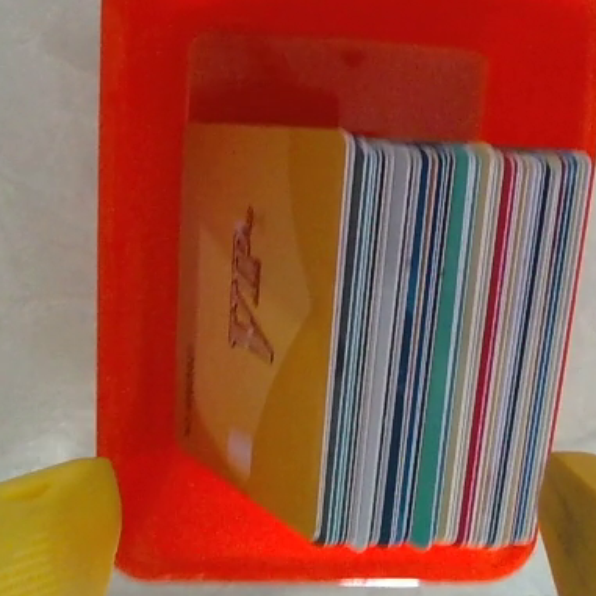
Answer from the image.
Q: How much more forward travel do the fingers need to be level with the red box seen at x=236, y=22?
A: 3.3 inches in the pointing direction.
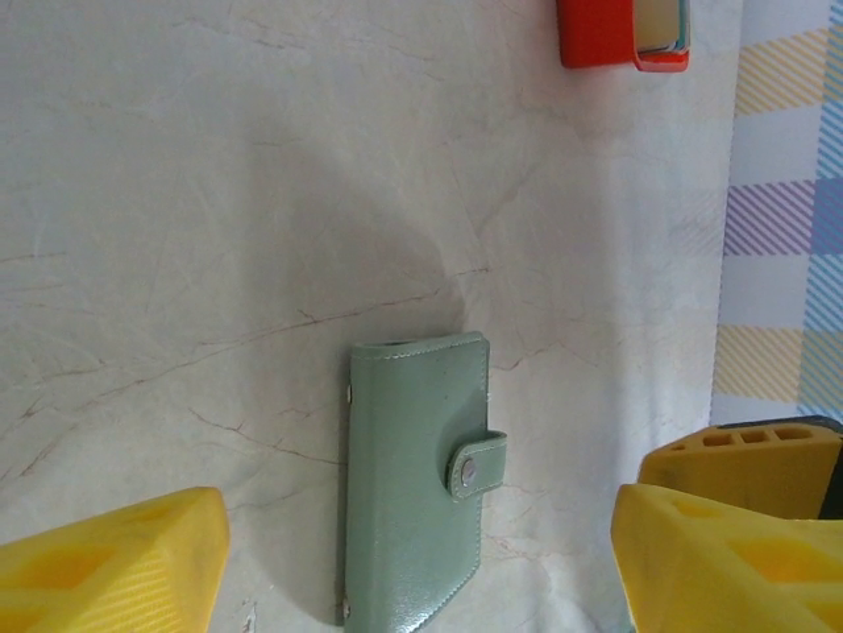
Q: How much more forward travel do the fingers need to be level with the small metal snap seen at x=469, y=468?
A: 3.2 inches in the pointing direction.
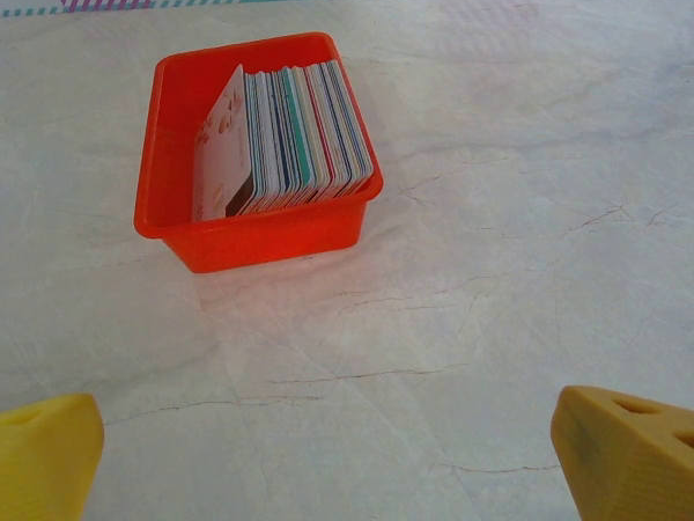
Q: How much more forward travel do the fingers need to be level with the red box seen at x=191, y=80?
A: 7.8 inches in the pointing direction.
